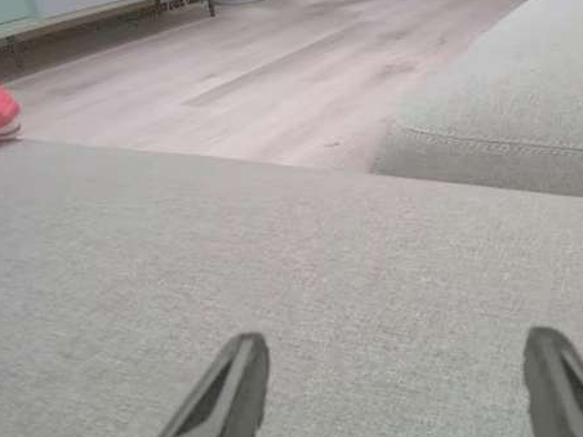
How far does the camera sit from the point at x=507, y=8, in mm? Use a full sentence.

The z-distance from the camera to the point at x=507, y=8 is 2886 mm.

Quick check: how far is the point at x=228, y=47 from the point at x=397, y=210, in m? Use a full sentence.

Taking depth into account, the point at x=228, y=47 and the point at x=397, y=210 are 2.401 m apart.

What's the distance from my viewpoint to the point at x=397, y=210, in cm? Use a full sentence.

The z-distance from the camera to the point at x=397, y=210 is 32.9 cm.

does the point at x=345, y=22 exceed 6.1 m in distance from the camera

nope

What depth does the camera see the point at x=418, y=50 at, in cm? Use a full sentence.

The range from the camera to the point at x=418, y=50 is 230.1 cm.

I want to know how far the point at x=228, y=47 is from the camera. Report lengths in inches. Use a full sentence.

Relative to the camera, the point at x=228, y=47 sits at a depth of 103.2 in.

